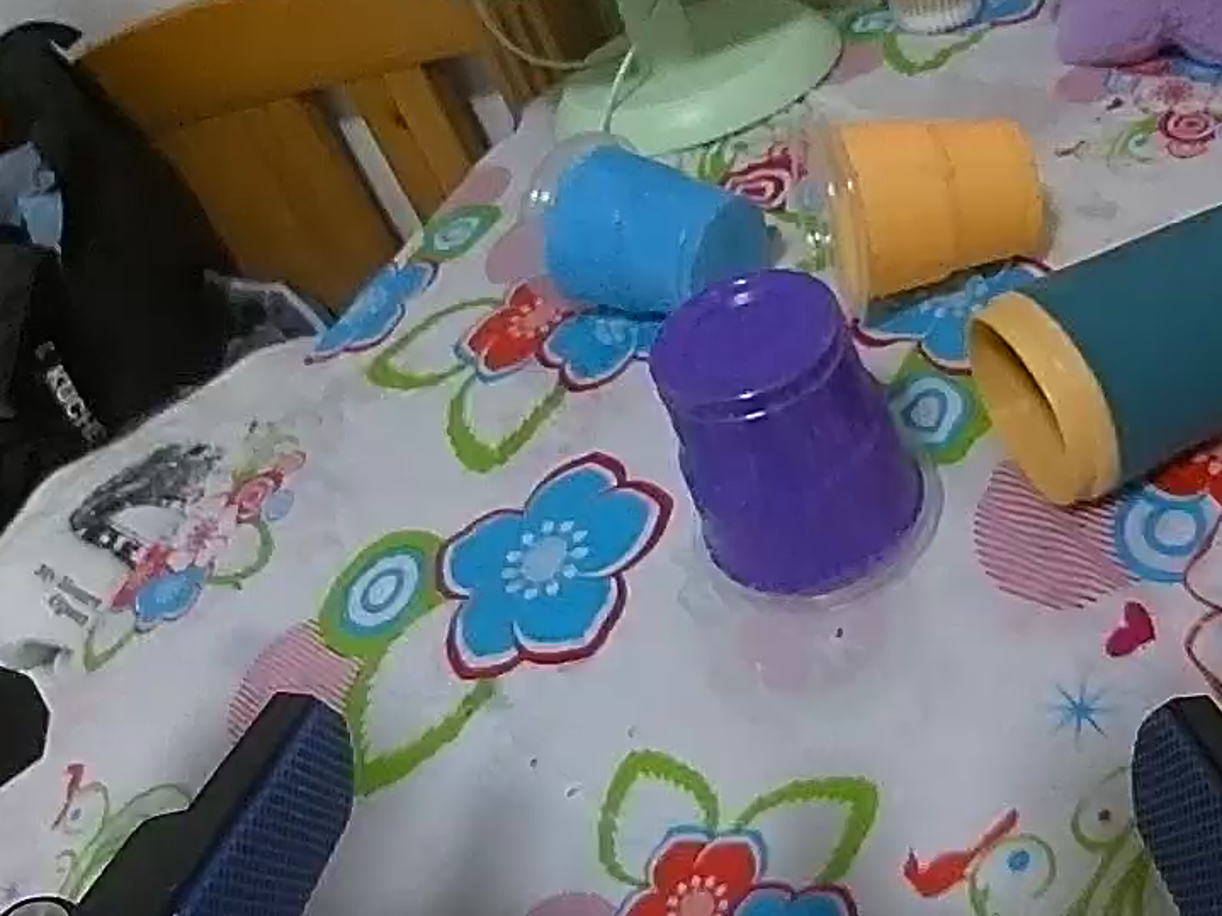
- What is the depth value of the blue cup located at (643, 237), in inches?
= 15.5
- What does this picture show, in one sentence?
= A gripper's view of a table with a floral cloth, holding colourful cups and a few other items.
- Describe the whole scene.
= Several colourful cups and a dark teal cylinder with a yellow rim sit on a table with a flowery cloth. A pale green round base stands at the back, and a wooden chair and a black item are at the left. Two gripper fingers show at the bottom edges.
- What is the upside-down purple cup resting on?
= The table with the floral cloth
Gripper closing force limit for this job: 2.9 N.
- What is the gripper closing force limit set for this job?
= The gripper closing force limit is 2.9 N.
